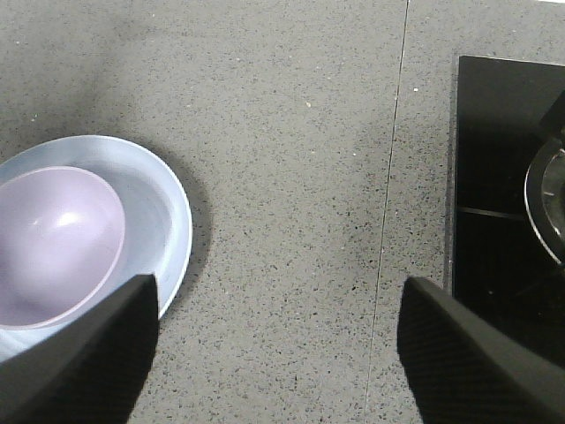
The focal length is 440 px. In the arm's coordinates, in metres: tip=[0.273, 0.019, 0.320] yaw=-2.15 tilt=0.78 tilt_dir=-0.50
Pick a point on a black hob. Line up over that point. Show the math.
Black hob: at (507, 278)
Going straight down, the gripper lands at: (300, 361)
Offset right in the image ≈ 0.172 m
Offset up in the image ≈ 0.066 m
Image right, in the arm's axes = (cos(yaw), sin(yaw)) = (cos(-2.15), sin(-2.15)) = (-0.547, -0.837)
Image up, in the arm's axes = (-sin(yaw), cos(yaw)) = (0.837, -0.547)
Move = offset right × image right + offset up × image up = 0.172 × (-0.547, -0.837) + 0.066 × (0.837, -0.547) = (-0.039, -0.180) m
Target = tip + move = (0.273, 0.019) + (-0.039, -0.180) = (0.234, -0.161) m
Length of the move = √((-0.039)² + (-0.180)²) = 0.184 m
Lined up before the move (within 0.02 m)? 0.184 ≥ 0.02, so no
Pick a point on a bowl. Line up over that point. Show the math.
Bowl: at (62, 214)
Going straight down, the gripper lands at: (300, 361)
Offset right in the image ≈ -0.220 m
Offset up in the image ≈ 0.128 m
Image right, in the arm's axes = (cos(yaw), sin(yaw)) = (cos(-2.15), sin(-2.15)) = (-0.547, -0.837)
Image up, in the arm's axes = (-sin(yaw), cos(yaw)) = (0.837, -0.547)
Move = offset right × image right + offset up × image up = -0.220 × (-0.547, -0.837) + 0.128 × (0.837, -0.547) = (0.227, 0.114) m
Target = tip + move = (0.273, 0.019) + (0.227, 0.114) = (0.500, 0.133) m
Length of the move = √(0.227² + 0.114²) = 0.254 m
Lined up before the move (within 0.02 m)? 0.254 ≥ 0.02, so no
